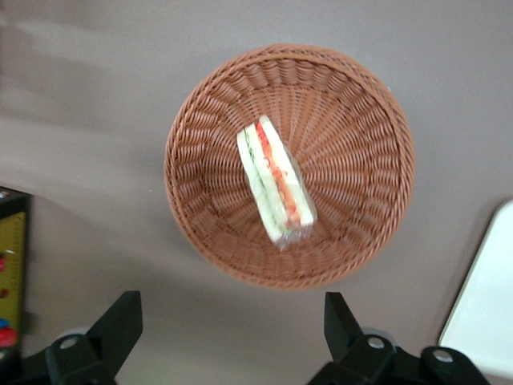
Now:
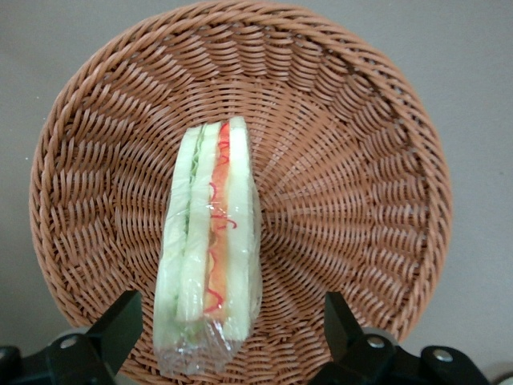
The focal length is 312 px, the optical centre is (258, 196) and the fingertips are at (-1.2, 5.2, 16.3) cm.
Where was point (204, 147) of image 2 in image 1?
[251, 140]
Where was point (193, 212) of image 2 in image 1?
[262, 175]
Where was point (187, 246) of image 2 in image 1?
[267, 192]
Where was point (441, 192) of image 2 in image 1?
[406, 147]
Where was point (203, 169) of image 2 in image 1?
[257, 152]
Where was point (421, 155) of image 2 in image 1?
[394, 125]
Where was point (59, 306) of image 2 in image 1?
[210, 261]
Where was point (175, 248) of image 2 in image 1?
[261, 195]
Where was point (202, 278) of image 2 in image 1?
[281, 203]
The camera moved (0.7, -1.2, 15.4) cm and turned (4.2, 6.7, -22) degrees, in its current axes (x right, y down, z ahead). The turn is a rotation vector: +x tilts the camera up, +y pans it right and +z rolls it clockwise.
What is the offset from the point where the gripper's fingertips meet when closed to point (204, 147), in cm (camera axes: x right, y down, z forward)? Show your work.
Same point in image 1: (251, 140)
Lens distortion: small
With the camera's turn undone = (251, 140) rotated by (-4.2, -6.7, 22) degrees = (233, 157)
Disparity in x = 233 − 204 = 29 px
Pixels from centre = 233 − 258 = -25 px
Depth = (focal length × move right − pixels from centre × move ahead) / disparity = (312 × 0.7 − (-25) × 15.4) / 29 = (218.4 − (-385)) / 29 = 603.4 / 29 = 20.8 cm
Right of the camera = (x − centre x) × depth / focal length = (204 − 258) × 20.8 / 312 = -3.6 cm
Down from the camera = (y − centre y) × depth / focal length = (147 − 196) × 20.8 / 312 = -3.3 cm
Offset = (right, down, depth) − fingertips = (-3.6, -3.3, 20.8) − (-1.2, 5.2, 16.3) = (-2.4, -8.5, 4.5) cm
Would closing now pinch that exact spot? no
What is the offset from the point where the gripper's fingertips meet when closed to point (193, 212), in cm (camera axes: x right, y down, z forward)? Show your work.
Same point in image 1: (262, 175)
Lens distortion: small
With the camera's turn undone = (262, 175) rotated by (-4.2, -6.7, 22) degrees = (230, 193)
Disparity in x = 230 − 193 = 37 px
Pixels from centre = 230 − 258 = -28 px
Depth = (focal length × move right − pixels from centre × move ahead) / disparity = (312 × 0.7 − (-28) × 15.4) / 37 = (218.4 − (-431.2)) / 37 = 649.6 / 37 = 17.6 cm
Right of the camera = (x − centre x) × depth / focal length = (193 − 258) × 17.6 / 312 = -3.7 cm
Down from the camera = (y − centre y) × depth / focal length = (212 − 196) × 17.6 / 312 = 0.9 cm
Offset = (right, down, depth) − fingertips = (-3.7, 0.9, 17.6) − (-1.2, 5.2, 16.3) = (-2.5, -4.3, 1.3) cm
Would closing now pinch that exact spot? no
